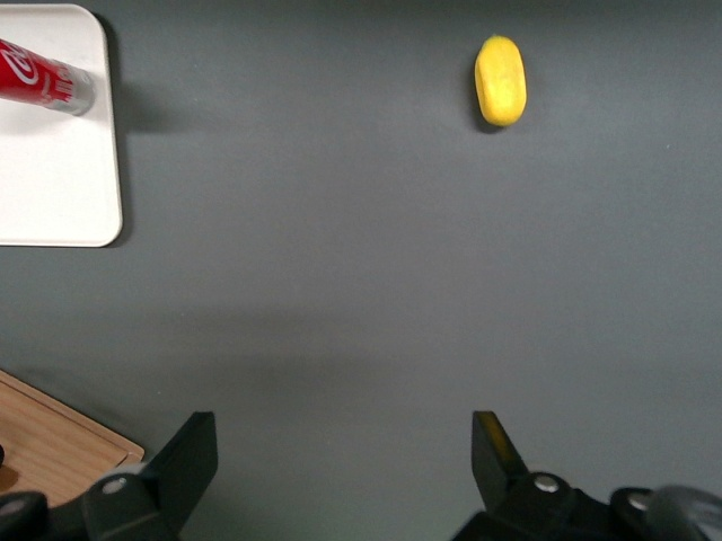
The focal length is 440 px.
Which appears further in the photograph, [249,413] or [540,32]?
[249,413]

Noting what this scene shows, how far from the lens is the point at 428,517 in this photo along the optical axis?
1.886 feet

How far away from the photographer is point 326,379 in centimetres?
54.4

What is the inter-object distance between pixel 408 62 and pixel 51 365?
0.582 metres

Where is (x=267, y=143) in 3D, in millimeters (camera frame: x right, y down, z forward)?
(-111, -144, 491)

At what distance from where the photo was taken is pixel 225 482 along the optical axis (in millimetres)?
581

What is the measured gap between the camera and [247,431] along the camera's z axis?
0.563 metres

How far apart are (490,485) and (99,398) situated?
60.2cm

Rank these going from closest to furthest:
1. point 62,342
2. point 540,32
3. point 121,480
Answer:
point 121,480
point 540,32
point 62,342

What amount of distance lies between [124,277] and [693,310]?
0.682 meters

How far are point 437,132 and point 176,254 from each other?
1.106 feet

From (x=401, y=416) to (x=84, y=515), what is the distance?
489 millimetres

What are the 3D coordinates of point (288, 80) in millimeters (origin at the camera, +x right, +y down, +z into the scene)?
(-86, -210, 477)

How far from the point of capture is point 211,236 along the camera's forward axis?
1.691 feet

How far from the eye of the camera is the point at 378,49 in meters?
0.466

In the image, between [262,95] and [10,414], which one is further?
[10,414]

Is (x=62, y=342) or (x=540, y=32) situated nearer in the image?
(x=540, y=32)

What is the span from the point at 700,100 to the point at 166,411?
0.726 m

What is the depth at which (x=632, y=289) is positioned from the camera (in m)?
0.503

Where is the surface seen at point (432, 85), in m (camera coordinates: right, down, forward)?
(0.072, -0.203, 0.471)

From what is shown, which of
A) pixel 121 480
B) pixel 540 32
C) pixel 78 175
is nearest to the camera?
pixel 121 480

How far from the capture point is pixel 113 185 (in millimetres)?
507

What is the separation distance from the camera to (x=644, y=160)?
1.558 feet
